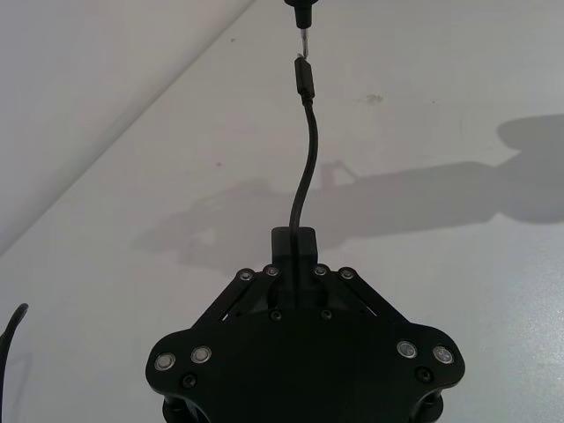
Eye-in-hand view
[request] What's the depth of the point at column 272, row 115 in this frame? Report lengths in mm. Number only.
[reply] 443
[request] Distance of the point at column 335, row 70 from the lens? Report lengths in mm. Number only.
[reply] 466
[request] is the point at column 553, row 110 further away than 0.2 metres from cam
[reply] Yep.
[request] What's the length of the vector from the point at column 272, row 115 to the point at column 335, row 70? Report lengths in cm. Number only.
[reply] 11.0
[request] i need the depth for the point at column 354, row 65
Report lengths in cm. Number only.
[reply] 46.5
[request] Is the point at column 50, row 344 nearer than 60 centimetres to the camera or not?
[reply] Yep.
